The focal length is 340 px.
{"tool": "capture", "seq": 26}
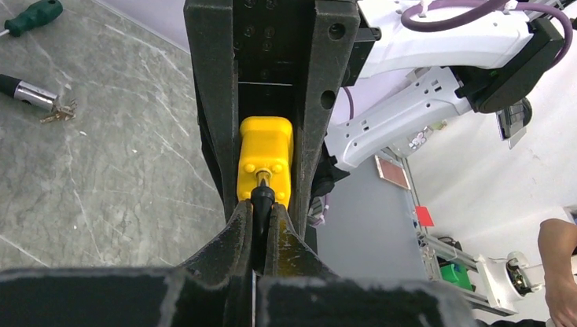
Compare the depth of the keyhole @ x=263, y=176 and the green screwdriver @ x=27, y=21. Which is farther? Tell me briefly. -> The green screwdriver is the more distant one.
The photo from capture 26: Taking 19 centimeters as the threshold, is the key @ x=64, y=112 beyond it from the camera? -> Yes
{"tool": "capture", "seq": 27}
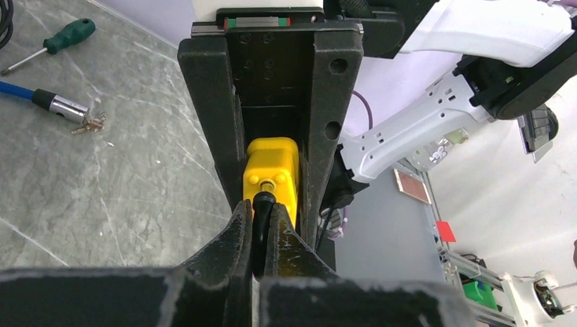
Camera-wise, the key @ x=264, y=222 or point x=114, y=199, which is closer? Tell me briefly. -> The closer one is the key @ x=264, y=222.
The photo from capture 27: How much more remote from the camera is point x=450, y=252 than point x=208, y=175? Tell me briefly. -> Just about 34.2 centimeters.
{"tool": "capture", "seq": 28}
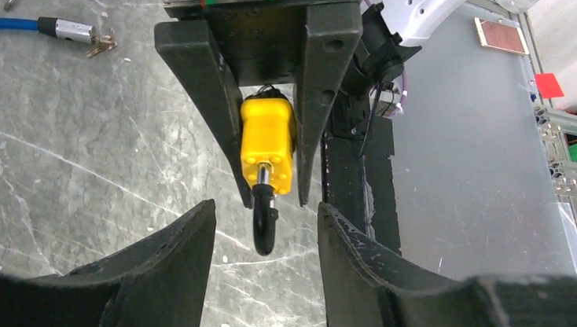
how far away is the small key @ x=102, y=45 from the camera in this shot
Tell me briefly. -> Around 43.7 centimeters.
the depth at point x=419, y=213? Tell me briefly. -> The camera is 53.5 centimeters from point x=419, y=213.
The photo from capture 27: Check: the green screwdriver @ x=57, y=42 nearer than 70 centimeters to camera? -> Yes
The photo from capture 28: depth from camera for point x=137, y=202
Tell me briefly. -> Maybe 39.5 centimeters.
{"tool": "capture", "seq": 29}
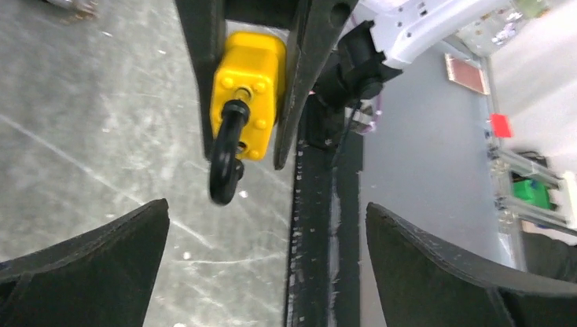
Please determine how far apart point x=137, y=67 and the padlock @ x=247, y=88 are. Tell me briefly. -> ~35.8 centimeters
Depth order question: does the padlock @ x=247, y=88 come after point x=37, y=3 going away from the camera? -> No
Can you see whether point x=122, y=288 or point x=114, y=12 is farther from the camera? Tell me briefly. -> Point x=114, y=12 is further away.
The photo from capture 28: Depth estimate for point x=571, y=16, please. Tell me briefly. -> The camera is 116.2 centimeters from point x=571, y=16.
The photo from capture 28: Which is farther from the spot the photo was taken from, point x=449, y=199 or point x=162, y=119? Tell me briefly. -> That's point x=449, y=199.
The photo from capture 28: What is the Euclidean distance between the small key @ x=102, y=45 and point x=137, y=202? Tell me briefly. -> ~21.4 centimeters
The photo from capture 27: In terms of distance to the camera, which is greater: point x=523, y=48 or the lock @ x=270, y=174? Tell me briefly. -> point x=523, y=48
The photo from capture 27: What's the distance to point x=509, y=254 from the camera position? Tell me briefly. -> Point x=509, y=254 sits about 210.3 centimeters away.
